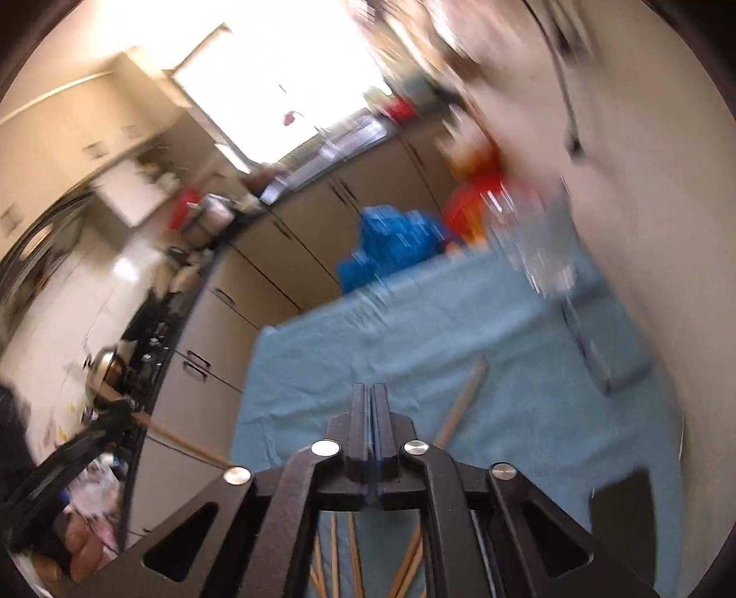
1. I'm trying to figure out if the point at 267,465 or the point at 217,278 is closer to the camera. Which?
point at 267,465
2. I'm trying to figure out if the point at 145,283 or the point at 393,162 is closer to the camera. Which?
point at 393,162
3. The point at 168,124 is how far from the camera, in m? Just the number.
1.26
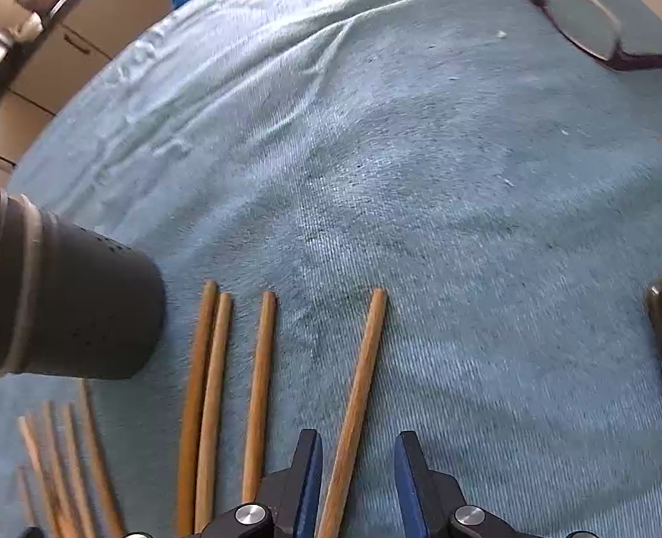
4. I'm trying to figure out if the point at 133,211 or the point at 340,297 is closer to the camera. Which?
point at 340,297
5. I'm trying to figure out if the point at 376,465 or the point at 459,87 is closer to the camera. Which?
point at 376,465
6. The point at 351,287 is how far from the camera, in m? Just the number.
0.15
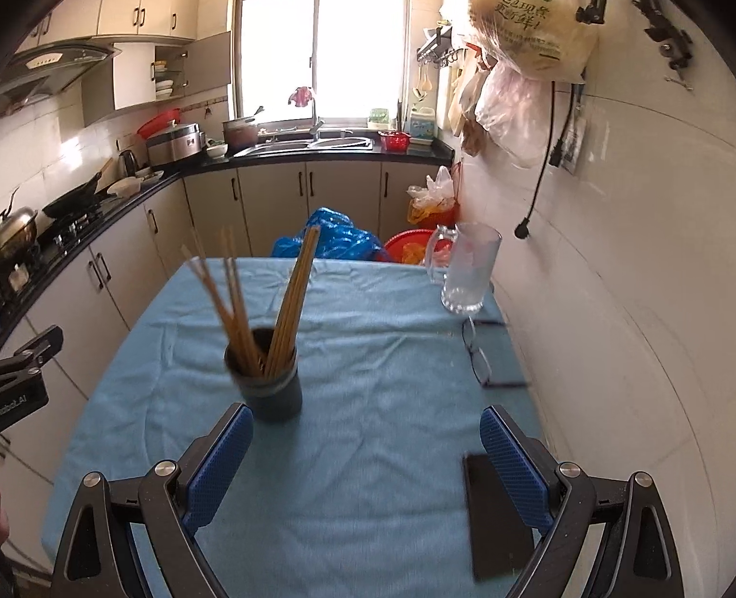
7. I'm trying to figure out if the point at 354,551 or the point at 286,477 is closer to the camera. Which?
point at 354,551
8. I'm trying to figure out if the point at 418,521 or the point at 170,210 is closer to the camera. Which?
point at 418,521
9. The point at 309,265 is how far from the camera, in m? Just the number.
0.28
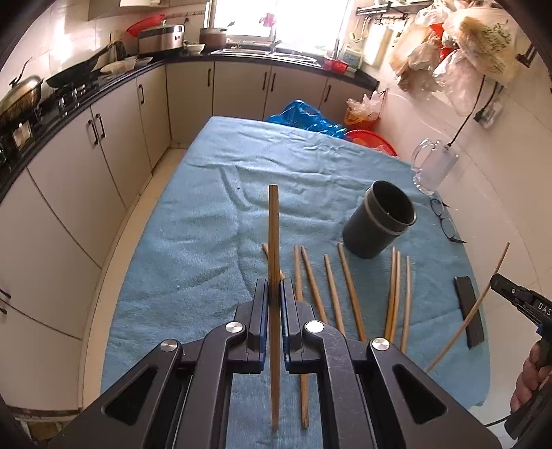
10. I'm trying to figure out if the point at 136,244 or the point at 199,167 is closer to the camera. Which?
point at 199,167
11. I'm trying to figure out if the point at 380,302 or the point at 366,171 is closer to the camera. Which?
point at 380,302
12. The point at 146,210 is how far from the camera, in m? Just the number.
1.15
